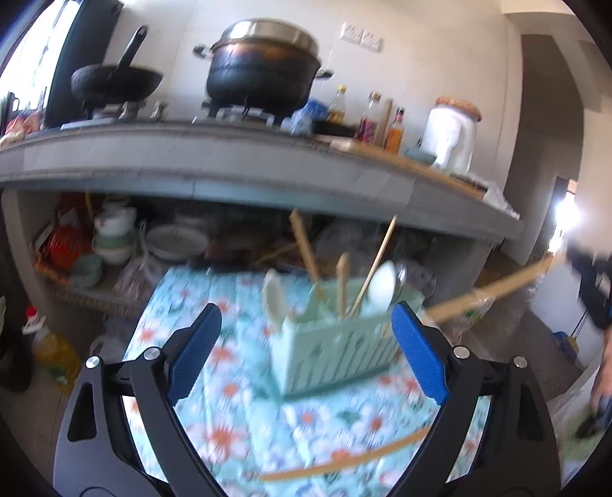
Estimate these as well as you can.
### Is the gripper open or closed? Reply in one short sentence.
The gripper is open, with its two blue-tipped fingers spread apart.

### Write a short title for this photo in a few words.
Gripper facing a kitchen utensil basket

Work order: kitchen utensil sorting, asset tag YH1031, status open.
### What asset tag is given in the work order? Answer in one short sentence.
The asset tag is YH1031.

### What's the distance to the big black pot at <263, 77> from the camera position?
about 39.0 centimeters

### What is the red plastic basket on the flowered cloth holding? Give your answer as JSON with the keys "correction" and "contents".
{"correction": "The basket is pale green, not red.", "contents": "utensils, some with wooden handles"}

